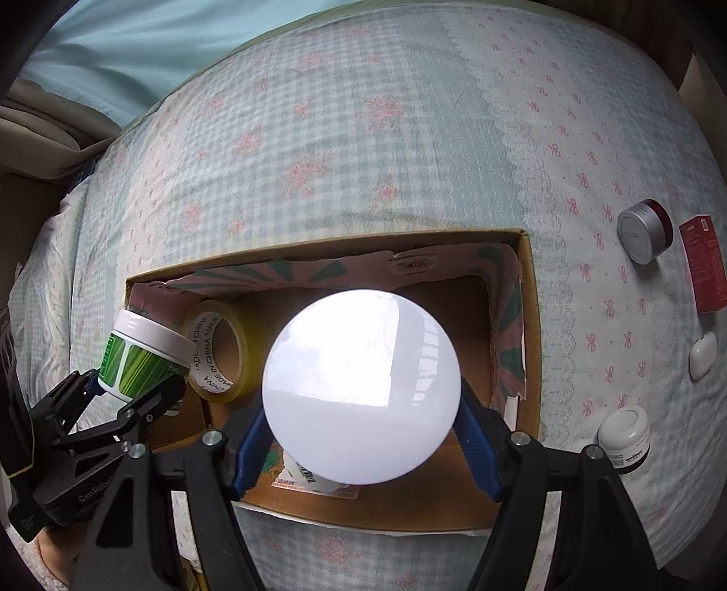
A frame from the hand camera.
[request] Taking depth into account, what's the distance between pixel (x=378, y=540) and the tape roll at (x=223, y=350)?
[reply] 0.257 meters
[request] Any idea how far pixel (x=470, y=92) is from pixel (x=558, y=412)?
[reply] 0.300 meters
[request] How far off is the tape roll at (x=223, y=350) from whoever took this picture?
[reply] 0.263 meters
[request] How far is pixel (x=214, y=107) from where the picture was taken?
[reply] 0.290 meters
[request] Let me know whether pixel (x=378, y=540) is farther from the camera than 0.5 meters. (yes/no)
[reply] no
